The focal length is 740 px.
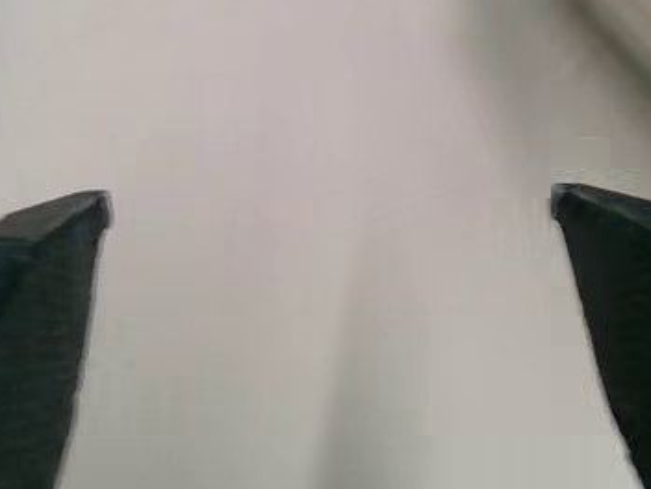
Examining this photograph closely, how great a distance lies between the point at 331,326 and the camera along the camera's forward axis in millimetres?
204

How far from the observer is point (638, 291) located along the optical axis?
0.08 metres

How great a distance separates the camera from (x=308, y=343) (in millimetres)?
199

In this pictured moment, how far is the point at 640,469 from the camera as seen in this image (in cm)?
8.1

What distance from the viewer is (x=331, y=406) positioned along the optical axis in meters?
0.19

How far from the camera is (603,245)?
0.09 metres

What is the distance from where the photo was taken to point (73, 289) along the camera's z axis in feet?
0.28

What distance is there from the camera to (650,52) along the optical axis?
293 mm

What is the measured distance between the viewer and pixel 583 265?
0.10 m

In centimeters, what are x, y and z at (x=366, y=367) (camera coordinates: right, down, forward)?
(1.0, 3.2, 19.5)
